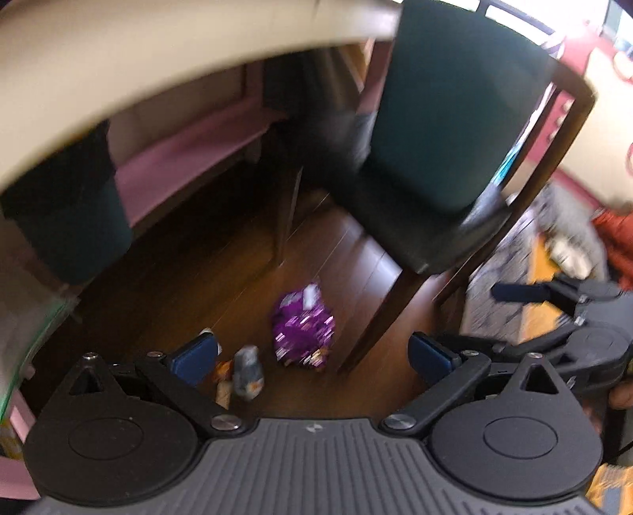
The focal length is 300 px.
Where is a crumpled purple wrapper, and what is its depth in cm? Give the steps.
Position in the image: (303, 325)
Edges: (298, 365), (309, 284)
Size in the image = √((309 − 298)² + (365 − 284)²) = 82 px
Physical size ≈ 20.3 cm
Depth = focal length × physical size ÷ size in the image = 300 × 20.3 ÷ 82 = 74.3 cm
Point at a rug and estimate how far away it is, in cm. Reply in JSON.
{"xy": [489, 315], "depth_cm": 48.7}
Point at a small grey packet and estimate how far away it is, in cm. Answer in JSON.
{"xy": [247, 370], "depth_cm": 62.4}
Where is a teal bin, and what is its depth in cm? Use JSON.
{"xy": [447, 99], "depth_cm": 29.9}
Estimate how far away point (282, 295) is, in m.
0.799
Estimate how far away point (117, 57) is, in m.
0.095
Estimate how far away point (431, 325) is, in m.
0.795
